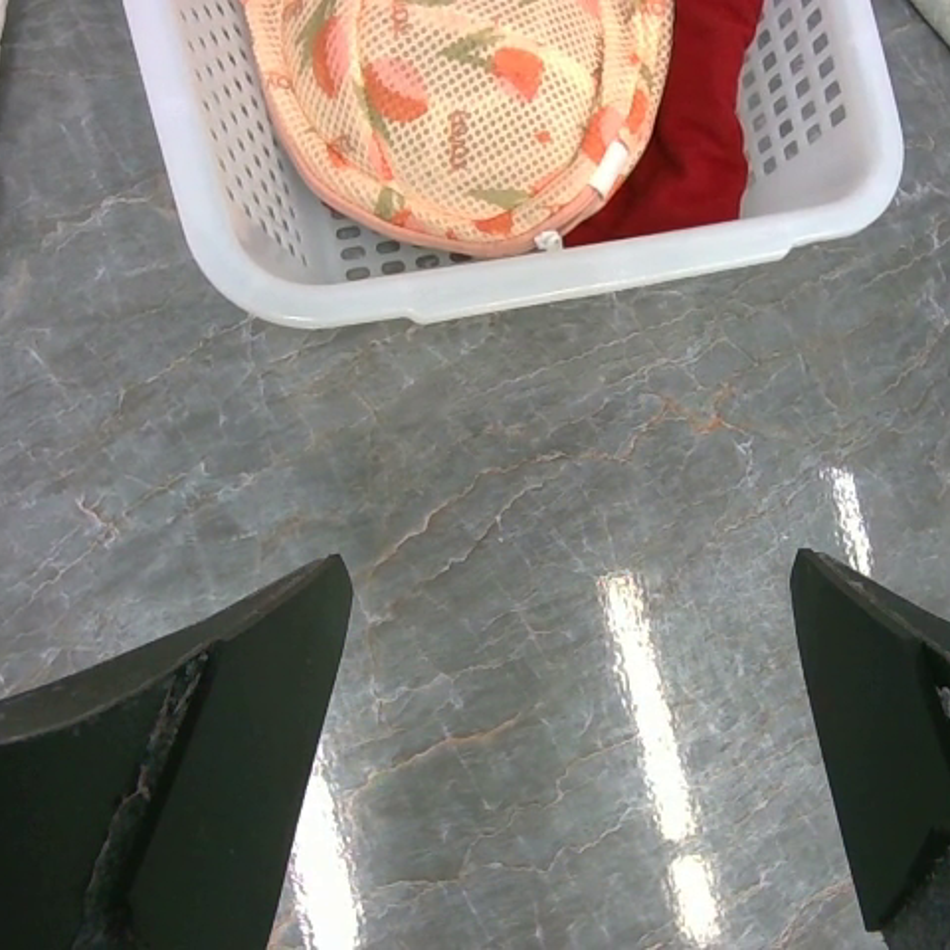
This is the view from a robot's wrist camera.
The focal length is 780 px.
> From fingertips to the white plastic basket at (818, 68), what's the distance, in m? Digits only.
0.274
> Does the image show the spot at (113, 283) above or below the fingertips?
above
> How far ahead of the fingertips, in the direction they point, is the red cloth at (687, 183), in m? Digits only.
0.236
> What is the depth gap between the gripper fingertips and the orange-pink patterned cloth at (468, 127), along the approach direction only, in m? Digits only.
0.228
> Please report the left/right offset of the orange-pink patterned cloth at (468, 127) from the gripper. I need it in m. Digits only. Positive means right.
-0.042
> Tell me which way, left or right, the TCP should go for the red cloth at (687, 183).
right
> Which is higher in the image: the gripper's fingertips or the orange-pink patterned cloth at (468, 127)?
the orange-pink patterned cloth at (468, 127)
